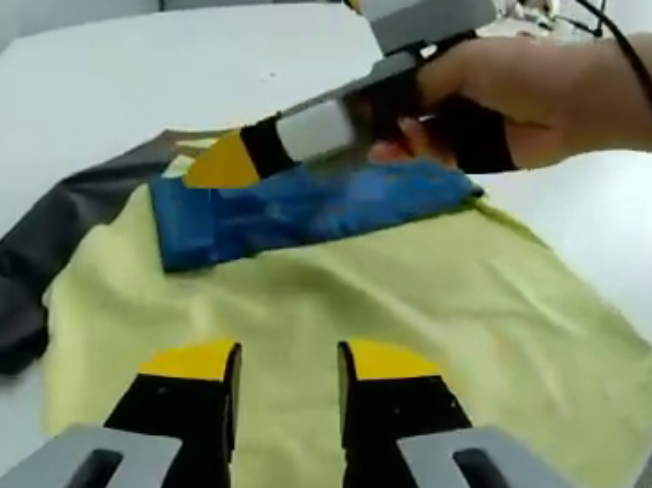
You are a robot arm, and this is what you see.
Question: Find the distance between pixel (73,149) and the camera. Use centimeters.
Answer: Looking through the camera, pixel (73,149) is about 30.8 centimeters away.

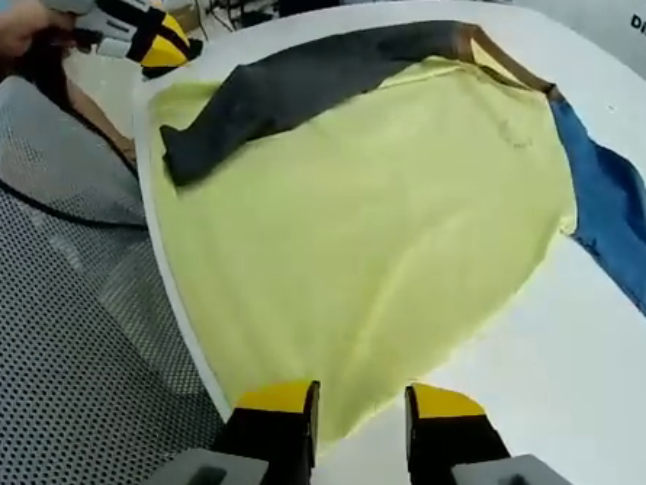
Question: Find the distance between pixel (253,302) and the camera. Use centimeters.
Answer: Looking through the camera, pixel (253,302) is about 16.6 centimeters away.

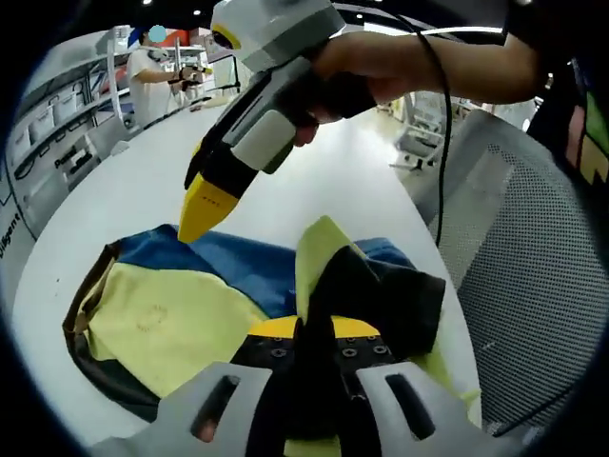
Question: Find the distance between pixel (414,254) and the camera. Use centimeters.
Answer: Looking through the camera, pixel (414,254) is about 18.6 centimeters away.

